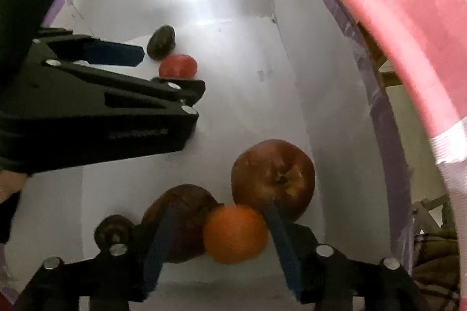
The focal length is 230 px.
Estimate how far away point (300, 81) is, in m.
0.219
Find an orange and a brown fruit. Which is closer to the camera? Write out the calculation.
Orange: pixel (235, 232), depth ~ 11.6 cm
Brown fruit: pixel (275, 171), depth ~ 14.9 cm
Depths: 11.6 < 14.9
Closer to the camera: orange
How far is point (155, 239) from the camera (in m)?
0.087
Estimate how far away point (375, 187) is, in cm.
10.3
